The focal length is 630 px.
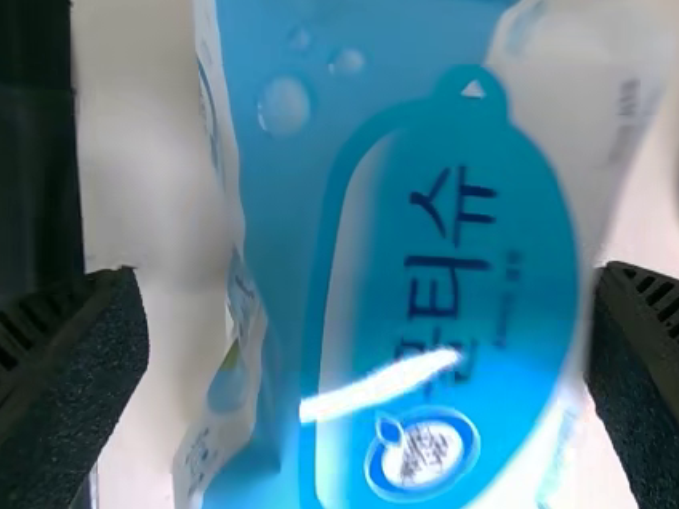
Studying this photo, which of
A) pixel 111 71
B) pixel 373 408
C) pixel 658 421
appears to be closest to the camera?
pixel 658 421

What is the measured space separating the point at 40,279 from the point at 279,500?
0.247 feet

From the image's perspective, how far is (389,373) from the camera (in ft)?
0.320

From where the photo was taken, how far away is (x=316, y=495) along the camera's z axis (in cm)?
10.5

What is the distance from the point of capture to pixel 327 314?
96 millimetres

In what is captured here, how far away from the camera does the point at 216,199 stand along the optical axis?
0.145 m

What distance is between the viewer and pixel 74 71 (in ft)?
0.439

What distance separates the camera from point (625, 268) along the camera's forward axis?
106 mm

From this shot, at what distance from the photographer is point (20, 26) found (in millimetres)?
130

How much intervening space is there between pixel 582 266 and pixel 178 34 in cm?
9.5

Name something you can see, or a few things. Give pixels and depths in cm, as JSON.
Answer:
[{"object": "printed blue label", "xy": [436, 324], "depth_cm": 9.5}, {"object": "wipes pack", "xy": [436, 202], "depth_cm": 9.1}]

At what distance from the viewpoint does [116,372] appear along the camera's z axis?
0.356 feet

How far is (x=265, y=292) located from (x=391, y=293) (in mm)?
20

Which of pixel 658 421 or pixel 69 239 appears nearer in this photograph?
pixel 658 421

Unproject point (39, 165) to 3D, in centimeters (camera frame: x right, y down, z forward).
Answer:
(-6.2, -1.9, 13.8)

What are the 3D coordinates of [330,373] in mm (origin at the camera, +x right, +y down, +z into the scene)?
(-1, 18, 98)

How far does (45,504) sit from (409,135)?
0.228 feet
